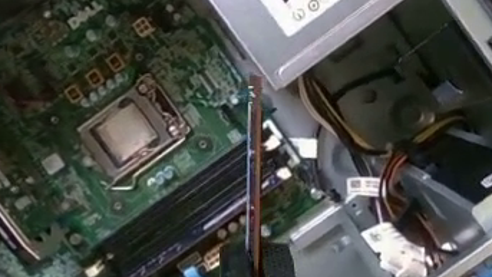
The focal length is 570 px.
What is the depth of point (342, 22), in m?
0.246
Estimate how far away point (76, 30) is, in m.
0.395
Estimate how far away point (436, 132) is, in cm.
35.6
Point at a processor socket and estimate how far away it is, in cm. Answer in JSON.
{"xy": [139, 128], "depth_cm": 39.2}
